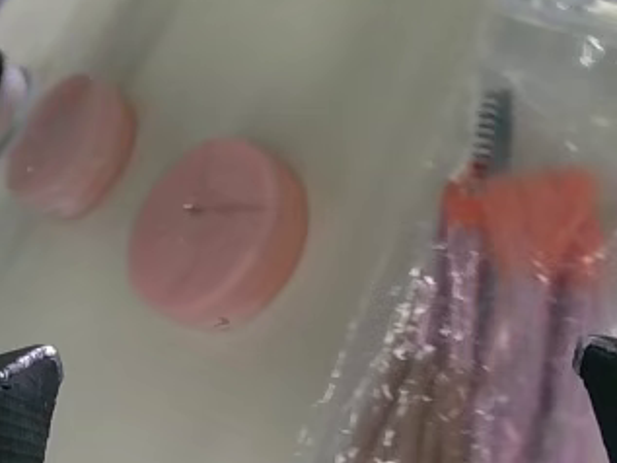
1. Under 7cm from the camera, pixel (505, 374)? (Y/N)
N.
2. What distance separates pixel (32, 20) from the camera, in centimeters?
38.3cm.
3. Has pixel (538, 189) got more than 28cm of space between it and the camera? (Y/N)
N.
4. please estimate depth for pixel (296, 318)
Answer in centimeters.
20.6cm.
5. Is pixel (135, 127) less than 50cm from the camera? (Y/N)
Y.
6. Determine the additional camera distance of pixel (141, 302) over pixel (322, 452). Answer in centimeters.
6.5cm.
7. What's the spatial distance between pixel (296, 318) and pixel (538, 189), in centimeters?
7.1cm.
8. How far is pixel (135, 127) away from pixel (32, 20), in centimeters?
13.5cm.
